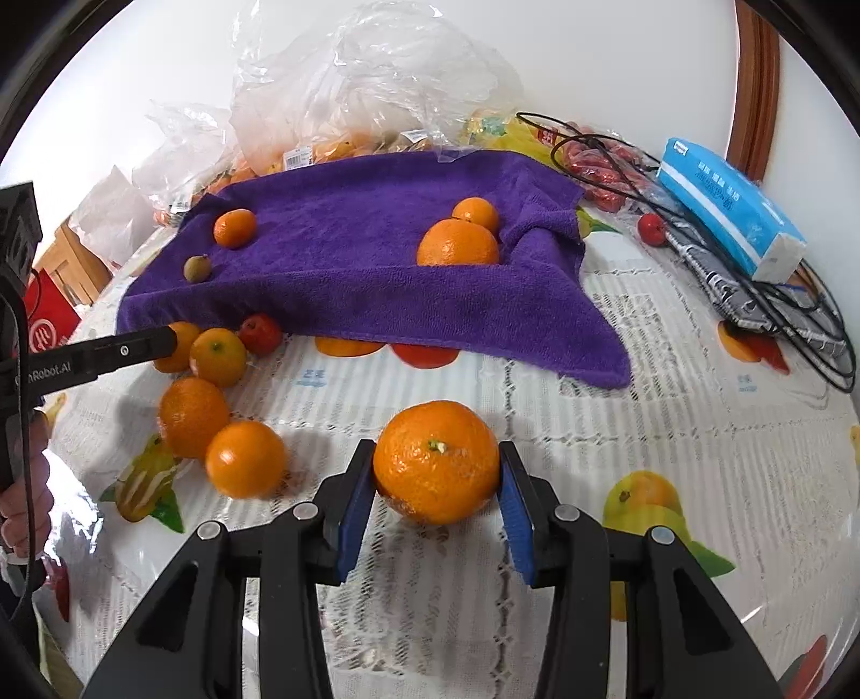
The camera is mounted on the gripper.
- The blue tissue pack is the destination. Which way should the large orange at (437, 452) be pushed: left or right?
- Right
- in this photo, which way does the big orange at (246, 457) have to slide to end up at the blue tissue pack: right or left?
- Right
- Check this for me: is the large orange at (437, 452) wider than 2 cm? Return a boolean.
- True
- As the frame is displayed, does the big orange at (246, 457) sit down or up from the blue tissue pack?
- Down
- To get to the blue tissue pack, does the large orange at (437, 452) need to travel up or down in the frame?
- Up
